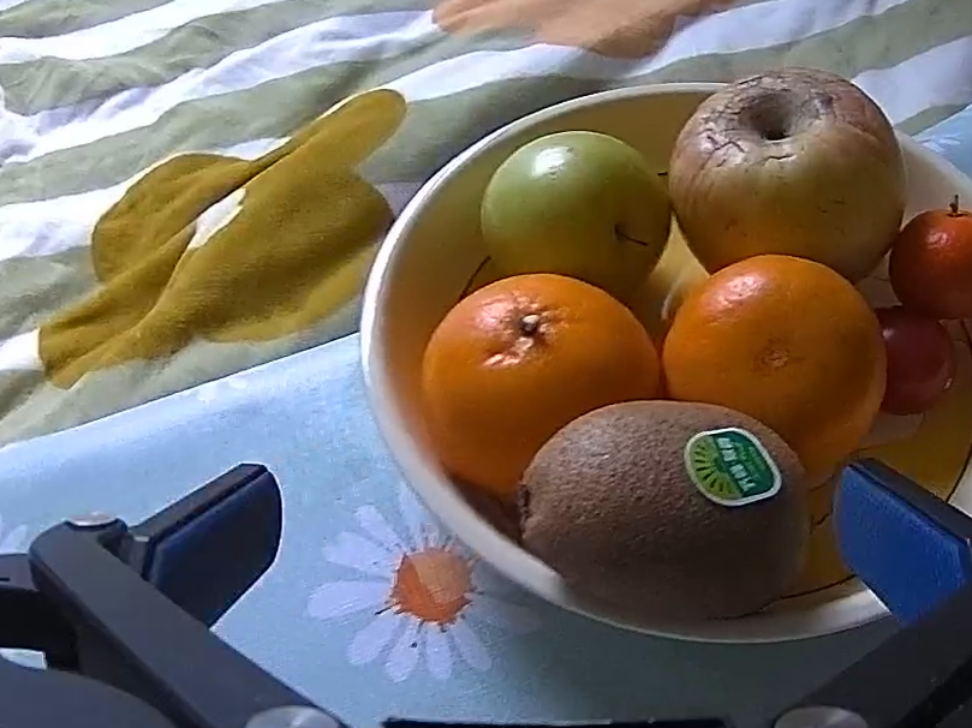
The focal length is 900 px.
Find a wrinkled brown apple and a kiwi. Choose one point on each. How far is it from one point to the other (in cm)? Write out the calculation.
Wrinkled brown apple: at (788, 177), depth ≈ 23.8 cm
Kiwi: at (662, 506), depth ≈ 17.4 cm
Difference across the image ≈ 8.4 cm
Depth difference = 23.8 - 17.4 = 6.4 cm
Straight-line distance = √(difference across the image² + depth difference²) = √(8.4² + 6.4²) = 10.6 cm
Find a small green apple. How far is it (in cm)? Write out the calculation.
Location: (576, 212)
Opposite edges: (484, 192), (669, 229)
Size in pixels = √((669 - 484)² + (229 - 192)²) = 189 px
True size ≈ 5.5 cm
Depth = focal length × true size / size in pixels = 900 × 5.5 / 189 = 26.2 cm
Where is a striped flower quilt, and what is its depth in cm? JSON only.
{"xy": [90, 63], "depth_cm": 76.8}
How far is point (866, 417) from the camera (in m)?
0.216
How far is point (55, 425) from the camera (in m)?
0.467
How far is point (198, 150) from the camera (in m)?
0.672
